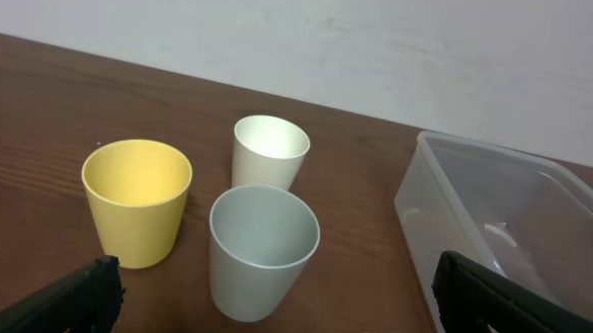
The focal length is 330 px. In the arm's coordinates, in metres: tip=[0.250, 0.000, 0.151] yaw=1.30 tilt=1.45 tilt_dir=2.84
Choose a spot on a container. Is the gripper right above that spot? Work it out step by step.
Container: at (495, 204)
Going straight down, the gripper lands: below the picture
Gap right in the picture ~ 0.320 m
Gap up in the picture ~ 0.249 m
Picture right, in the arm's axes = (cos(yaw), sin(yaw)) = (cos(1.30), sin(1.30)) = (0.267, 0.964)
Picture up, in the arm's axes = (-sin(yaw), cos(yaw)) = (-0.964, 0.267)
Move = gap right * picture right + gap up * picture up = 0.320 * (0.267, 0.964) + 0.249 * (-0.964, 0.267) = (-0.155, 0.375) m
Goal = tip + move = (0.250, 0.000) + (-0.155, 0.375) = (0.095, 0.375) m
Distance to move = sqrt((-0.155)**2 + 0.375**2) = 0.406 m
Lined up (within 0.02 m)? 0.406 >= 0.02, so no
